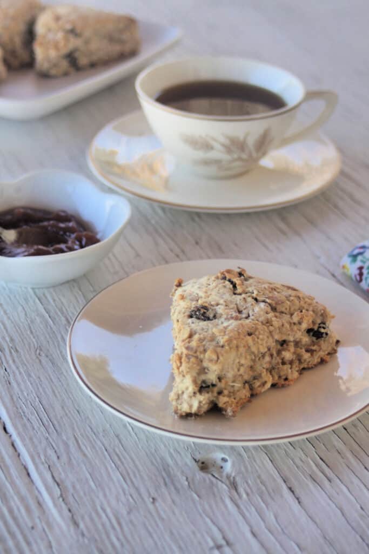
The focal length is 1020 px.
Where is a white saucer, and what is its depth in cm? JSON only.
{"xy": [200, 193], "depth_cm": 59.3}
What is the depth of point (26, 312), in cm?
51.7
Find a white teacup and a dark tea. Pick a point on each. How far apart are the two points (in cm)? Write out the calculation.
White teacup: at (226, 132), depth ≈ 57.3 cm
Dark tea: at (220, 98), depth ≈ 61.1 cm
Gap across the image ≈ 2.6 cm
Depth gap = 61.1 - 57.3 = 3.8 cm
Distance = √(gap across the image² + depth gap²) = √(2.6² + 3.8²) = 4.6 cm
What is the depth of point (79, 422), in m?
0.46
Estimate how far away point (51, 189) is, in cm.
55.9
